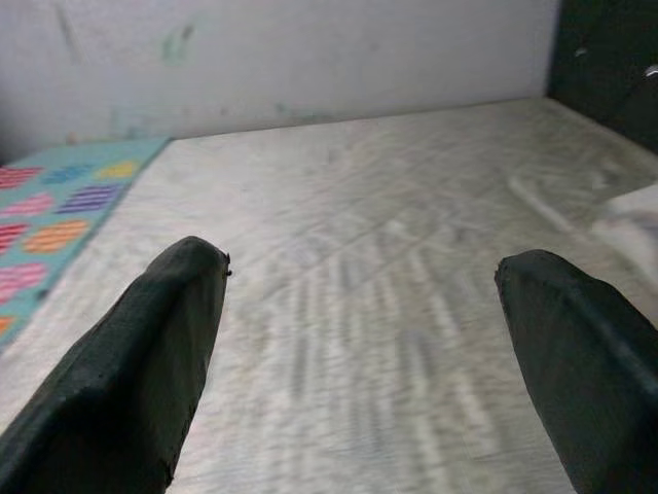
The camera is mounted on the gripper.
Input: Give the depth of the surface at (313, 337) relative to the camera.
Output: Around 572 mm
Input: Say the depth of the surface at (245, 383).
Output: Around 519 mm
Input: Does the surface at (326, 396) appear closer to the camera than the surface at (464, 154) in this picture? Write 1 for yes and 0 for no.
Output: 1
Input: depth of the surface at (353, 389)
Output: Around 496 mm
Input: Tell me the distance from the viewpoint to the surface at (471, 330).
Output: Around 555 mm
